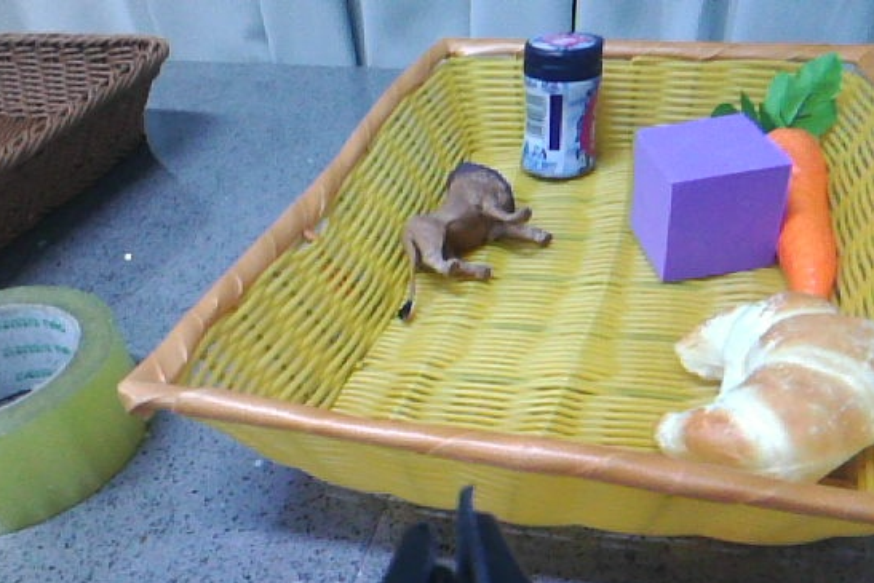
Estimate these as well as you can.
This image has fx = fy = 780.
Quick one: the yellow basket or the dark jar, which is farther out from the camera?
The dark jar
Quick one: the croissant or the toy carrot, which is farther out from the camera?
The toy carrot
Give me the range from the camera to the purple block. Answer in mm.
About 381 millimeters
